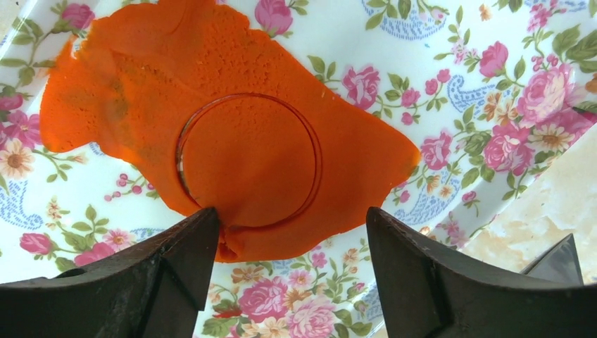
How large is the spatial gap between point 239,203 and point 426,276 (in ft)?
0.312

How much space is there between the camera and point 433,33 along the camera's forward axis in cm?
13.9

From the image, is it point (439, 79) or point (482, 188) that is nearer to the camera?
point (439, 79)

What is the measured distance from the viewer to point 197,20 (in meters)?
0.126

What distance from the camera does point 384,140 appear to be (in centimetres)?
15.1

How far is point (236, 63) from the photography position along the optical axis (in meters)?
0.132

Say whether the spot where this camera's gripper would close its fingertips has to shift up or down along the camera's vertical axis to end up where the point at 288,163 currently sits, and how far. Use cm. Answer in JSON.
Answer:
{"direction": "up", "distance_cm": 2.4}

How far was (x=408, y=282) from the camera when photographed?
0.092m

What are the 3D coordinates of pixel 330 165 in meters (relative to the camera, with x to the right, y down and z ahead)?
(0.016, -0.003, 0.151)

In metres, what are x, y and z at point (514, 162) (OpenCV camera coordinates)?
(0.117, -0.005, 0.164)

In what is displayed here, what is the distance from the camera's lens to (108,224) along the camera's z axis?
0.483 ft

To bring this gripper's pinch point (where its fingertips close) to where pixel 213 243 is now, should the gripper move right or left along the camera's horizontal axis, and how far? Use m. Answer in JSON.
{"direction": "left", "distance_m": 0.034}

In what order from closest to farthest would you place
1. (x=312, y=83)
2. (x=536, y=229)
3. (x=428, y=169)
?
(x=312, y=83) → (x=428, y=169) → (x=536, y=229)

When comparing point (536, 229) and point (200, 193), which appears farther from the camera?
point (536, 229)

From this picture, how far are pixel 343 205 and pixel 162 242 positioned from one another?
92 millimetres

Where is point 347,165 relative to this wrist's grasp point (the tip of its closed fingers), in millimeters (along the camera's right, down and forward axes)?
(28, -23, 3)

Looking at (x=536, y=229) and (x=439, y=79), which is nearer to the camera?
(x=439, y=79)

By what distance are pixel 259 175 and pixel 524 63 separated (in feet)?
0.473

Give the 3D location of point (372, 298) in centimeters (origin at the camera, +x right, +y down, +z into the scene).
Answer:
(4.4, 7.7, 18.3)

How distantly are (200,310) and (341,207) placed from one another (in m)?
0.081

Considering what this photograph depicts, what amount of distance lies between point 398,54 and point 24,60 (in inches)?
6.16

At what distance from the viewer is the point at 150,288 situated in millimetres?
79

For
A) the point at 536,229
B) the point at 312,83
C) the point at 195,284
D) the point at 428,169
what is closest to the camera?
the point at 195,284

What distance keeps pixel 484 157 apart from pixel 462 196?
24mm

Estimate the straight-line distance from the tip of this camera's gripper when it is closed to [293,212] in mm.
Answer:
6

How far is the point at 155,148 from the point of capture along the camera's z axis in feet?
0.454

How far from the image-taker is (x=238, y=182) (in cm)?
14.7
